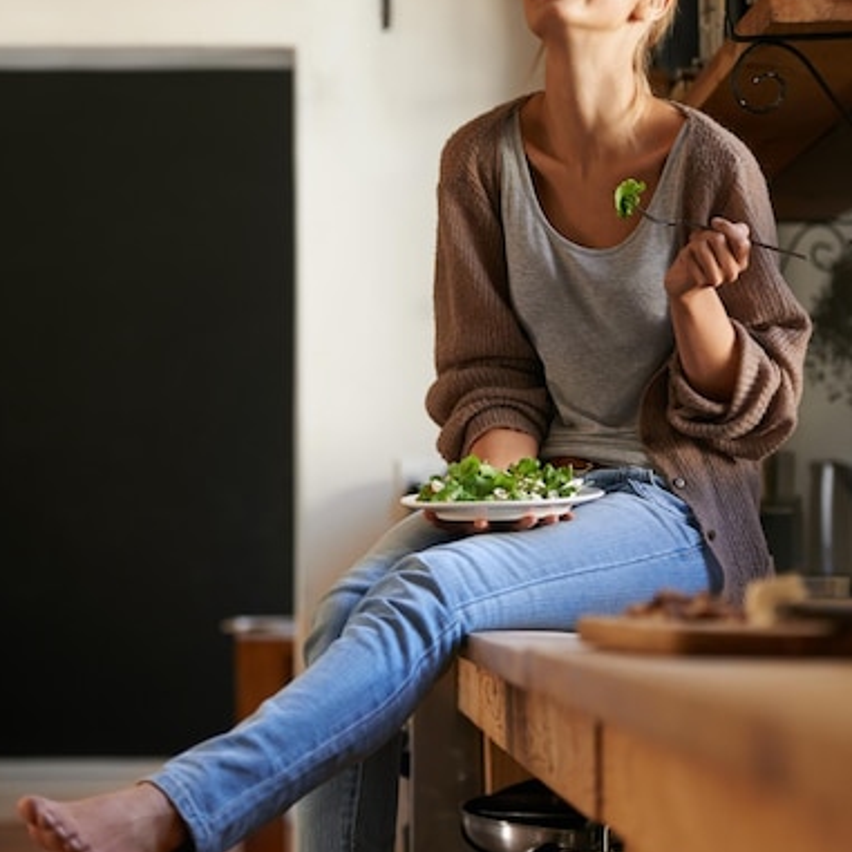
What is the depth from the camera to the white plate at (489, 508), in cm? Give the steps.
Opposite edges: (401, 503), (604, 495)
Actual span across the view: about 20.4 cm
Span in the image = sqrt((604 - 401)^2 + (503 - 495)^2) = 203 px
Focal length: about 2100 px
Distance = focal length * actual span / span in the image = 2100 * 20.4 / 203 = 211.0 cm
